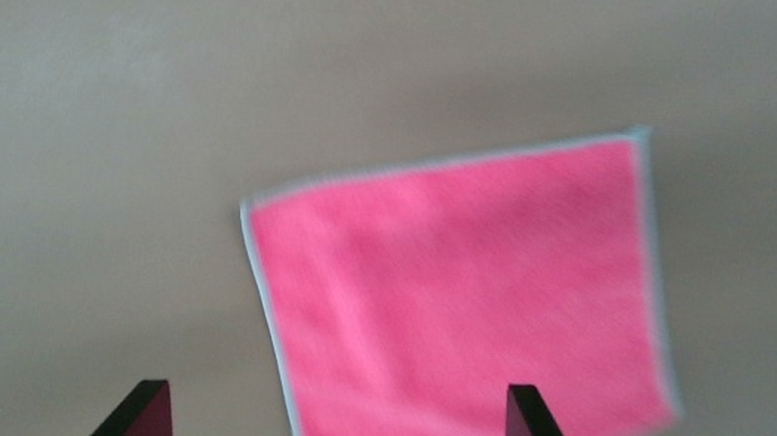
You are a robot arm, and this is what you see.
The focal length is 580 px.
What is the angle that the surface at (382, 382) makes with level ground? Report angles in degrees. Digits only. 1
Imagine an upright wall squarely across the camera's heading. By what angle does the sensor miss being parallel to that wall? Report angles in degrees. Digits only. 76
